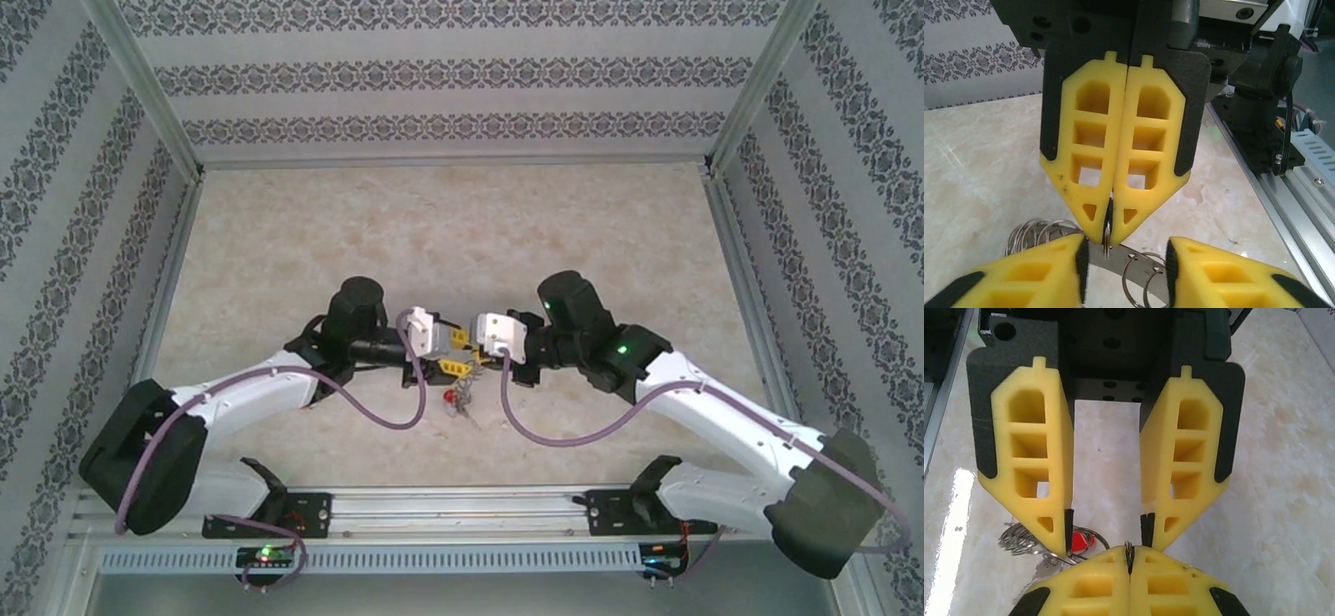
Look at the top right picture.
<question>I'd like the distance from the camera to the aluminium rail located at column 1303, row 193. Give it in meters. Answer in a sentence.</question>
<answer>The camera is separated from the aluminium rail located at column 1303, row 193 by 0.301 m.</answer>
<question>Does the aluminium rail located at column 1303, row 193 sit on the left-hand side of the gripper in this picture?</question>
<answer>No</answer>
